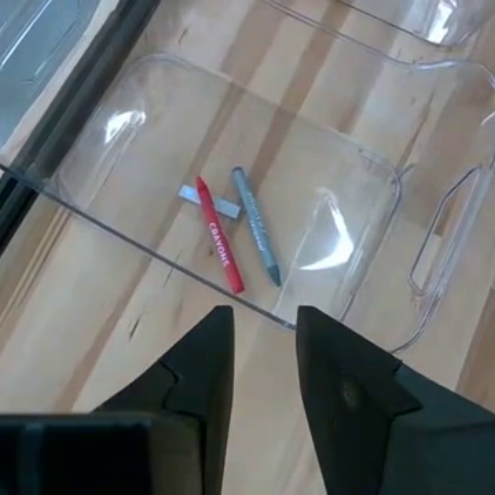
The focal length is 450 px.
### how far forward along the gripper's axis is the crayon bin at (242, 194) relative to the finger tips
21.7 cm

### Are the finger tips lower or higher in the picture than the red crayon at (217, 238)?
Lower

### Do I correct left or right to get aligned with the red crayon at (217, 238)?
Left

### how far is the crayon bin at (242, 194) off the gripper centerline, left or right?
Left: 0.3 cm

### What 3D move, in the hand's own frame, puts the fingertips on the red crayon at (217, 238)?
Left: 2.0 cm, down: 4.2 cm and forward: 19.8 cm

